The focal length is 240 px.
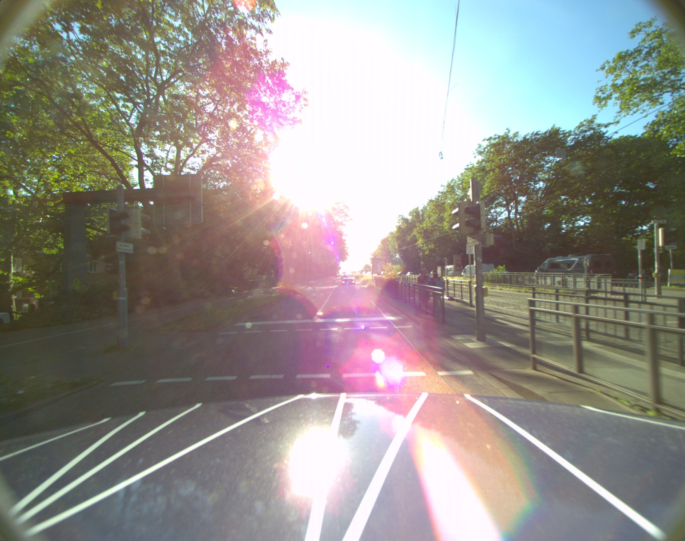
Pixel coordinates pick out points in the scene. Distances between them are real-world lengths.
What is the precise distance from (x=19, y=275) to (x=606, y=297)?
54130mm

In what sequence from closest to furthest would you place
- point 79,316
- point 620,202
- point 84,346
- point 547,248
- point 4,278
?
point 84,346 < point 79,316 < point 4,278 < point 547,248 < point 620,202

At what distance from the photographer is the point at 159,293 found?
39.1 ft

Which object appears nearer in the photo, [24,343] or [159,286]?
[24,343]

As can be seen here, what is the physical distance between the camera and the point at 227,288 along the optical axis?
1898 cm

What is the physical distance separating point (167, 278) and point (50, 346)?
7880 millimetres

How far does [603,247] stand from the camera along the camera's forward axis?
29551 millimetres

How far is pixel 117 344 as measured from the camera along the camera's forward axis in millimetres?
6148

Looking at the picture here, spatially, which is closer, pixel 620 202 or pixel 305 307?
pixel 305 307

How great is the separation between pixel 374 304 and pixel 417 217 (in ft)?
195

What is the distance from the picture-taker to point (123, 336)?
22.2 ft

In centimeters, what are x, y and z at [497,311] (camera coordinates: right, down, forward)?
(632, 156, 987)

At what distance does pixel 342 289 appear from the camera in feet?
72.0

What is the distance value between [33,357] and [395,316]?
373 inches

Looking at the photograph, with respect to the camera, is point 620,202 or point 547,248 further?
point 620,202

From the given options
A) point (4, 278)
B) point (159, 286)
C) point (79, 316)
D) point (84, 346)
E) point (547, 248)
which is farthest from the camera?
point (547, 248)

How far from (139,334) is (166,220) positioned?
14.6ft

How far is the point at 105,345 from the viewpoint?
598 centimetres

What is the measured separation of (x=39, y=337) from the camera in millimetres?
6790

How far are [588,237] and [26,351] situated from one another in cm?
4058

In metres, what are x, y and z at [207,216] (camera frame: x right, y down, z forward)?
(-11.23, -4.64, 19.76)

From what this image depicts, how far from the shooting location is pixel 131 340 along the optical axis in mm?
6312

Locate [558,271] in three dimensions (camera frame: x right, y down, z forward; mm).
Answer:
(19610, -111, 21963)
